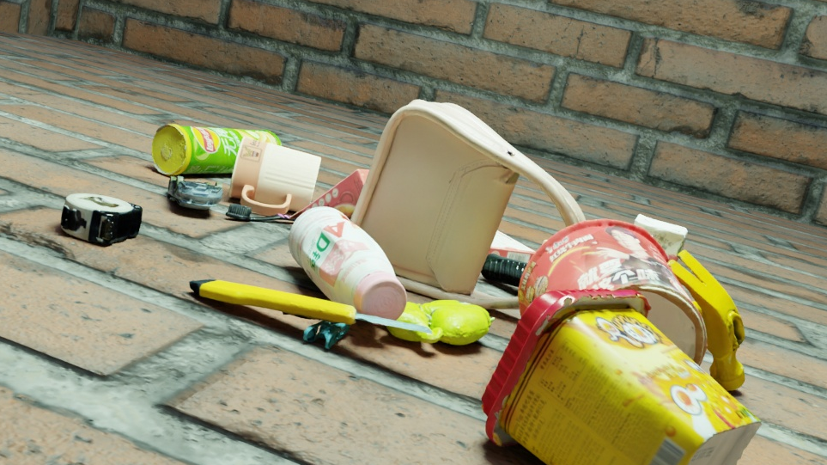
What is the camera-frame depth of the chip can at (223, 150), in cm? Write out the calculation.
Opposite edges: (151, 144), (281, 144)
Real size across the line of sight ≈ 19.3 cm
Size in the image = 281 − 151 = 130 px
Focal length ≈ 790 px
Depth = focal length × real size / size in the image = 790 × 19.3 / 130 = 117.3 cm
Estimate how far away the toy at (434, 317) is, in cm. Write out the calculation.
Opposite edges: (398, 319), (490, 325)
Real size across the line of sight ≈ 8.0 cm
Size in the image = √((490 − 398)² + (325 − 319)²) = 92 px
Depth = focal length × real size / size in the image = 790 × 8.0 / 92 = 68.7 cm
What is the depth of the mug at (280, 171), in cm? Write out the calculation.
Opposite edges: (232, 170), (314, 191)
Real size across the line of sight ≈ 11.0 cm
Size in the image = √((314 − 232)² + (191 − 170)²) = 85 px
Depth = focal length × real size / size in the image = 790 × 11.0 / 85 = 102.2 cm
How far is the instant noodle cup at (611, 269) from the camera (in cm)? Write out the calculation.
Opposite edges: (519, 279), (706, 333)
Real size across the line of sight ≈ 15.9 cm
Size in the image = √((706 − 519)² + (333 − 279)²) = 195 px
Depth = focal length × real size / size in the image = 790 × 15.9 / 195 = 64.4 cm
